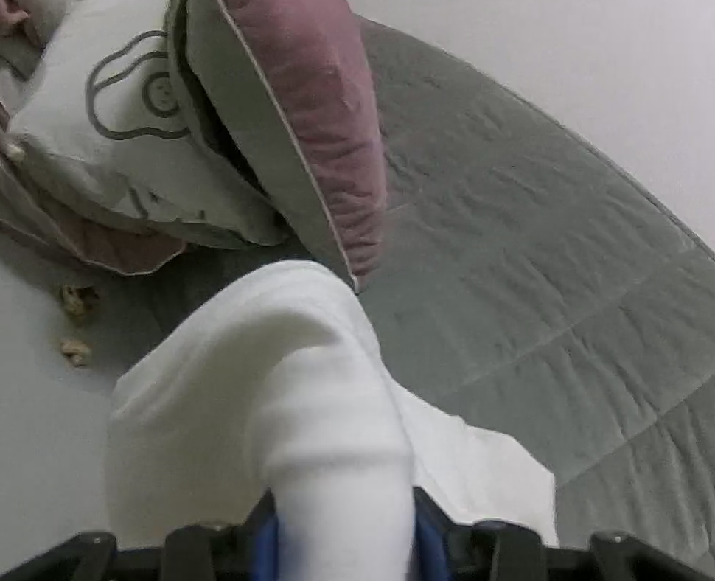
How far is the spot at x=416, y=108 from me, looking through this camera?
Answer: ~881 mm
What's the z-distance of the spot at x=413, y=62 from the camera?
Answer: ~971 mm
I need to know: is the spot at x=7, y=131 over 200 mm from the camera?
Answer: yep
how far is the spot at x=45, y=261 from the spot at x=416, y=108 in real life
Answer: ~617 mm
